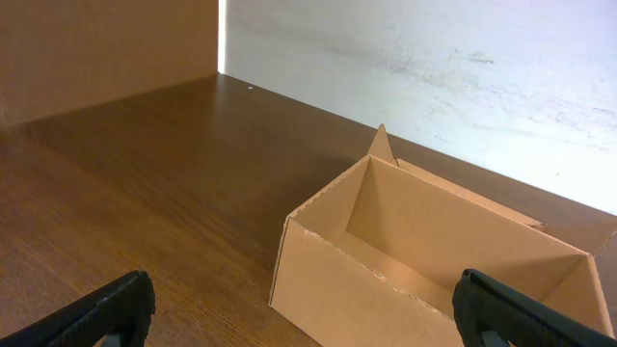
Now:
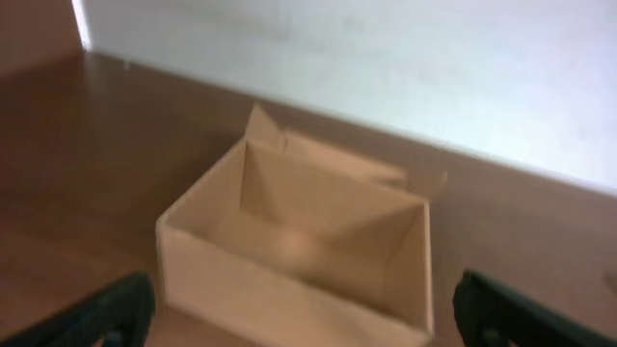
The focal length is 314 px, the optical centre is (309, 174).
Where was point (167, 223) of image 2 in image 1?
[295, 219]
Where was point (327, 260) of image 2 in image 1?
[440, 302]
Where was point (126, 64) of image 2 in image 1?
[250, 85]
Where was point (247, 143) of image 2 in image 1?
[370, 157]
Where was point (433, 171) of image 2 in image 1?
[568, 227]
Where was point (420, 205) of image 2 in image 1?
[581, 258]
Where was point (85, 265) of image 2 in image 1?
[201, 252]
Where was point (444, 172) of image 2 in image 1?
[584, 230]
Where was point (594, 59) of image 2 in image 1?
out of view
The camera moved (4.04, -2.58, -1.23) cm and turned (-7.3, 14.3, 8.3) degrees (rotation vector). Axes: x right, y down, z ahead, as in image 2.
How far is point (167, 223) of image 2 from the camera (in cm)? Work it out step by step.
In image 1: (295, 219)
Lens distortion: small
Corrected for the turn = (295, 219) rotated by (7.3, -14.3, -8.3) degrees = (219, 187)
Disparity in x = 219 − 167 = 52 px
Pixels from centre = 219 − 309 = -90 px
Depth = (focal length × move right − pixels from centre × move ahead) ÷ disparity = (314 × 4.04 − (-90) × (-1.23)) ÷ 52 = (1268.56 − 110.7) ÷ 52 = 1157.86 ÷ 52 = 22.3 cm
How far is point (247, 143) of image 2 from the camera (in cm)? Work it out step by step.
In image 1: (370, 157)
Lens distortion: small
Corrected for the turn = (370, 157) rotated by (7.3, -14.3, -8.3) degrees = (285, 114)
Disparity in x = 285 − 247 = 38 px
Pixels from centre = 285 − 309 = -24 px
Depth = (focal length × move right − pixels from centre × move ahead) ÷ disparity = (314 × 4.04 − (-24) × (-1.23)) ÷ 38 = (1268.56 − 29.52) ÷ 38 = 1239.04 ÷ 38 = 32.6 cm
